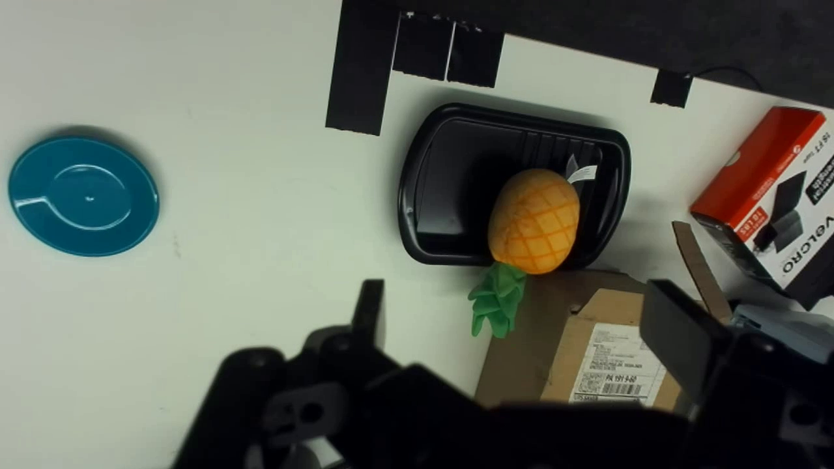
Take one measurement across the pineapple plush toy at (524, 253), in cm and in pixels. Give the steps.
True span ≈ 17.1 cm
Edges: (502, 337), (548, 170)
Span in the image = √((548 - 502)² + (337 - 170)²) = 173 px
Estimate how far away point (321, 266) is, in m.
0.465
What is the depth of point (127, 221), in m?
0.390
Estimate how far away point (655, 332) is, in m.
0.152
